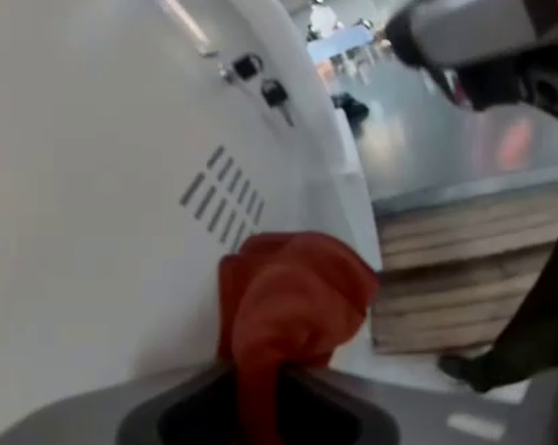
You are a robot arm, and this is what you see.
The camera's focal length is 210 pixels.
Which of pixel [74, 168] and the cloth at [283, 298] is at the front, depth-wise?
Pixel [74, 168]
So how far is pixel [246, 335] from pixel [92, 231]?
About 0.079 metres
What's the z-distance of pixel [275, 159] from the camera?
About 0.222 metres
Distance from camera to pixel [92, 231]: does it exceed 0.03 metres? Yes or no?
Yes
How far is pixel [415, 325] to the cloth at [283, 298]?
About 0.945 metres
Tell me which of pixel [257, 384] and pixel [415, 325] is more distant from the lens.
Pixel [415, 325]
